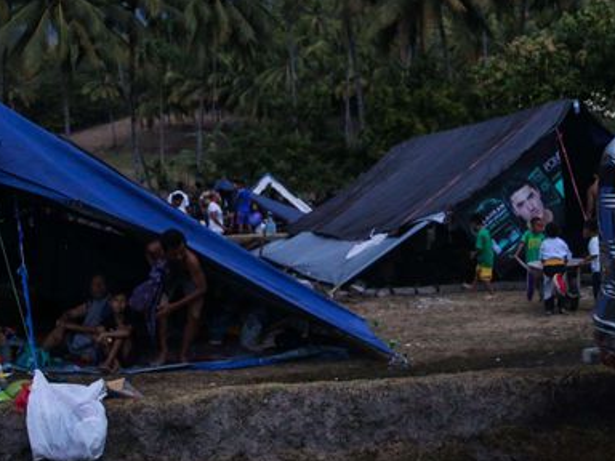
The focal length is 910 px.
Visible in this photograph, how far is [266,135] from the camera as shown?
35526 mm

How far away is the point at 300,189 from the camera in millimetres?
31669

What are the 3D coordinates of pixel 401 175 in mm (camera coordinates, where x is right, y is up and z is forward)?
(1810, 1067, 17565)

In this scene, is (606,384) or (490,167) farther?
(490,167)

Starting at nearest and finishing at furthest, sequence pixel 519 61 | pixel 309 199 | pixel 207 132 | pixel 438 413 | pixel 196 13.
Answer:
pixel 438 413 < pixel 519 61 < pixel 309 199 < pixel 196 13 < pixel 207 132

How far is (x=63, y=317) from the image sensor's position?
8.79m

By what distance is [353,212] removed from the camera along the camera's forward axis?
55.6ft

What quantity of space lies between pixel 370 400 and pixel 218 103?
63800 mm

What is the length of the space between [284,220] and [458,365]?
56.5 ft

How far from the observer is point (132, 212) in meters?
8.25

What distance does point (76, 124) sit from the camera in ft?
262

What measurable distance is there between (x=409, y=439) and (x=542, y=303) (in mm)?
6010

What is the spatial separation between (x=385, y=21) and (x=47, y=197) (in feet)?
83.2

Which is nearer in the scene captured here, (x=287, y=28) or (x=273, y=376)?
(x=273, y=376)

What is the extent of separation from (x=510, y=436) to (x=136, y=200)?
3984 mm

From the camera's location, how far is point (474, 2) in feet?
104

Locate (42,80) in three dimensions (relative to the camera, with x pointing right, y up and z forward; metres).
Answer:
(-19.41, 11.10, 69.66)

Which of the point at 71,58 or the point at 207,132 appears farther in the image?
the point at 207,132

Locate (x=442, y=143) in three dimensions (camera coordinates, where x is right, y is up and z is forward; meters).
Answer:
(2.65, 1.71, 17.75)

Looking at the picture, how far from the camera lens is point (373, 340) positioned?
8.26 metres

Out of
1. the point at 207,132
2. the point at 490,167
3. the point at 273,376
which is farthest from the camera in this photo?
the point at 207,132

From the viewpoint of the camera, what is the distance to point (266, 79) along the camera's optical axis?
5437 cm

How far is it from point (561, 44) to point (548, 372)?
17933mm
